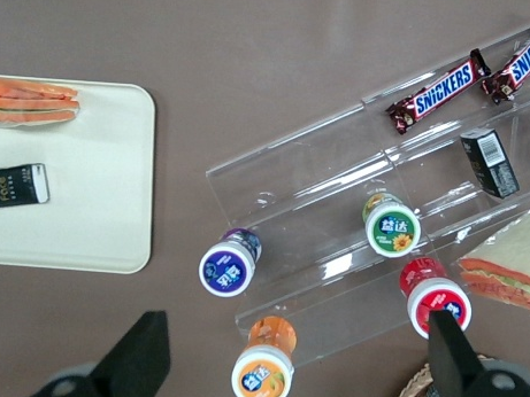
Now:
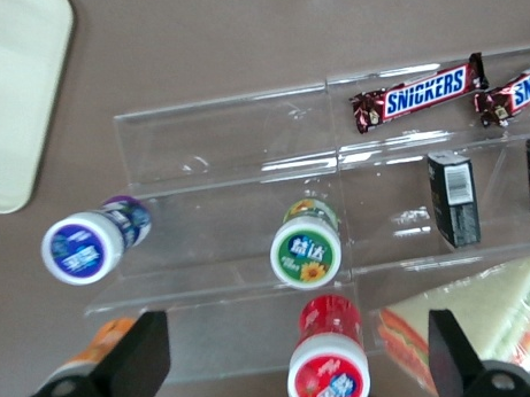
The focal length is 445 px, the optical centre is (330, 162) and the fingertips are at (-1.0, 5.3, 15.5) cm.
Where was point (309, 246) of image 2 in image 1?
[394, 223]
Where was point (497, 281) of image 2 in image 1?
out of view
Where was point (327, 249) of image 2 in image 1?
[408, 222]
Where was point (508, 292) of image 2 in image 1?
out of view
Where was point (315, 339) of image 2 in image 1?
[421, 284]
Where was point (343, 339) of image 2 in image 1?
[441, 279]
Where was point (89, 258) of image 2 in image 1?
[234, 275]
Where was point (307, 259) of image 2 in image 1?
[396, 233]
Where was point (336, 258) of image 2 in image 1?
[416, 227]
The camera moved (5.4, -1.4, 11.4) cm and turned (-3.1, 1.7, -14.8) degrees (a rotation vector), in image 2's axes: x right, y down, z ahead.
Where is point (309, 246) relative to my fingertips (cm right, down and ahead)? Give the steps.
Match in image 1: (394, 223)
Lens distortion: small
Without the rotation = (394, 223) rotated by (3.1, -1.7, 14.8) degrees = (366, 211)
Disparity in x = 366 - 309 = 57 px
Pixels from centre = 366 - 330 = 36 px
Depth = (focal length * move right - pixels from centre * move ahead) / disparity = (445 * 5.4 - 36 * 11.4) / 57 = (2403 - 410.4) / 57 = 1992.6 / 57 = 35.0 cm
Right of the camera = (x - centre x) * depth / focal length = (309 - 330) * 35.0 / 445 = -1.7 cm
Down from the camera = (y - centre y) * depth / focal length = (246 - 162) * 35.0 / 445 = 6.6 cm
From the fingertips = (right, down, depth) - fingertips = (-1.7, 6.6, 35.0) - (-1.0, 5.3, 15.5) = (-0.7, 1.3, 19.5) cm
Would the fingertips close on that exact spot? no
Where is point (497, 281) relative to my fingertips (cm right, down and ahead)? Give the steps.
Match in image 1: out of view, so can't triangulate
Estimated depth ~ 34.7 cm
Right of the camera = (x - centre x) * depth / focal length = (497 - 330) * 34.7 / 445 = 13.0 cm
Down from the camera = (y - centre y) * depth / focal length = (281 - 162) * 34.7 / 445 = 9.3 cm
From the fingertips = (right, down, depth) - fingertips = (13.0, 9.3, 34.7) - (-1.0, 5.3, 15.5) = (14.0, 4.0, 19.2) cm
Would the fingertips close on that exact spot? no
